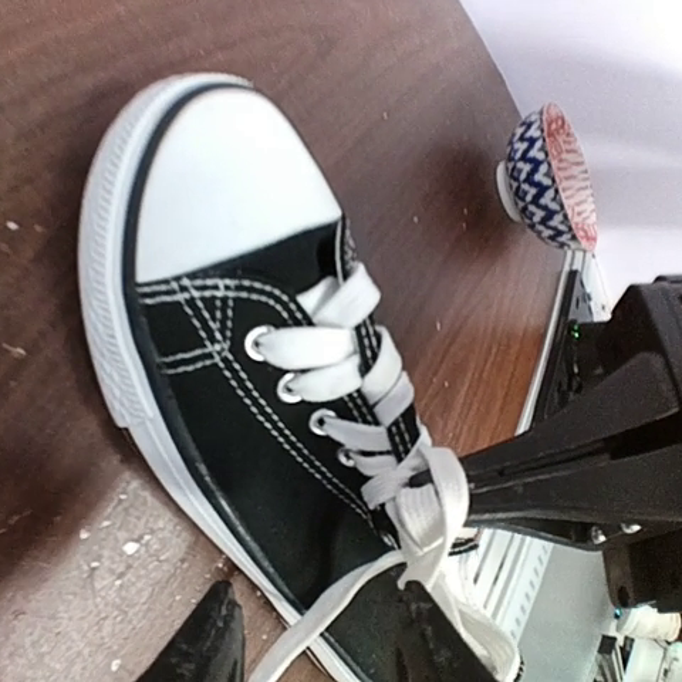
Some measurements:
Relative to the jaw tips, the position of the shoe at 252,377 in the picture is higher.
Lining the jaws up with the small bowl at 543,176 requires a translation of 5.7 in right and 3.2 in up.
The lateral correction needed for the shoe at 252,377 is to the left.
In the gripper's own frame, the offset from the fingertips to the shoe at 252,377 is 0.7 in left, 1.2 in up and 1.9 in forward.
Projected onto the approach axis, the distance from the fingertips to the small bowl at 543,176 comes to 9.1 in.
